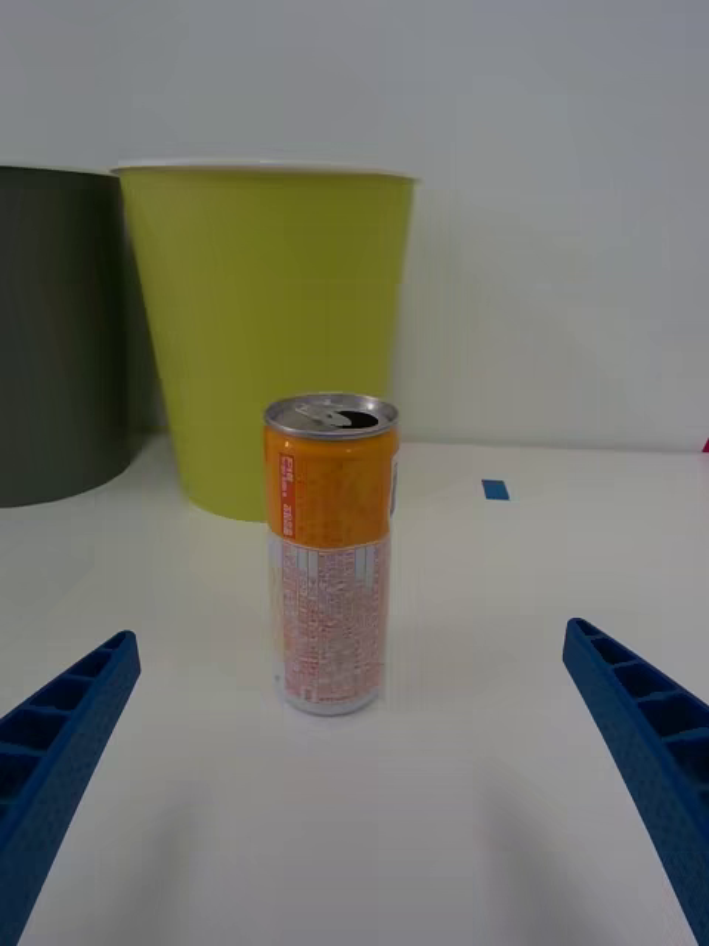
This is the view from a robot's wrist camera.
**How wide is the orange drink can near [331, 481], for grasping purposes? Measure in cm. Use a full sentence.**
In reality, the orange drink can near [331, 481] is 4.7 cm wide.

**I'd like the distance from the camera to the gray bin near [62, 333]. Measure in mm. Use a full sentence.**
Relative to the camera, the gray bin near [62, 333] sits at a depth of 399 mm.

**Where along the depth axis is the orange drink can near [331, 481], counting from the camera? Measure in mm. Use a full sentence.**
From the lens, the orange drink can near [331, 481] is about 204 mm away.

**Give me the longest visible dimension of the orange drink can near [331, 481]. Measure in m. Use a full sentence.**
The overall length of the orange drink can near [331, 481] works out to 0.138 m.

